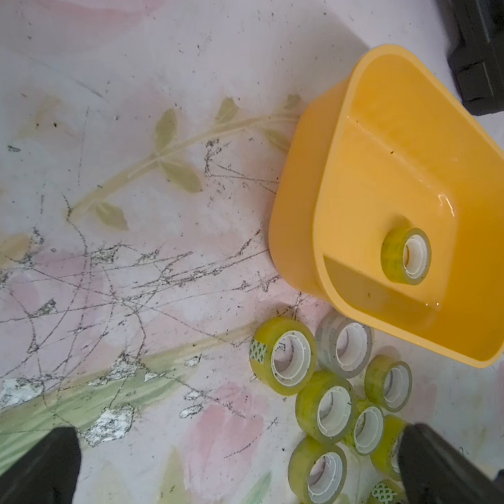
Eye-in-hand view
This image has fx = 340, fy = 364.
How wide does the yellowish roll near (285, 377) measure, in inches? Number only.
2.0

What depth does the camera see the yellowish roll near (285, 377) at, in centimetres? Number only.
23.8

